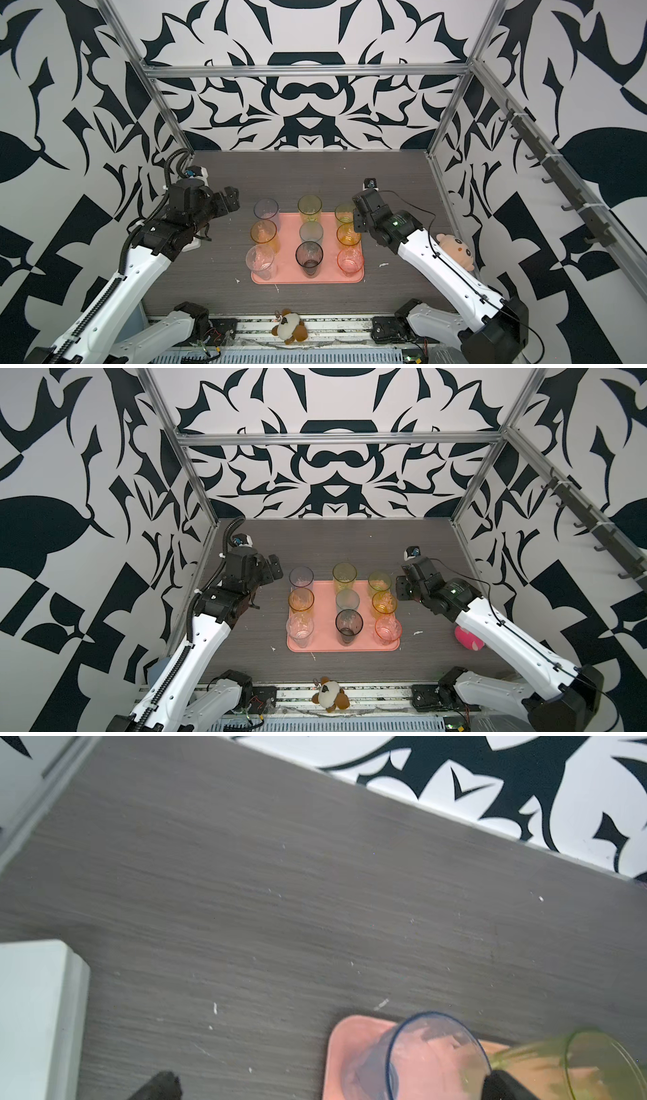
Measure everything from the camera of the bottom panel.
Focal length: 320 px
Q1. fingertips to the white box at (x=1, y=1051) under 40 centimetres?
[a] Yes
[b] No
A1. [a] Yes

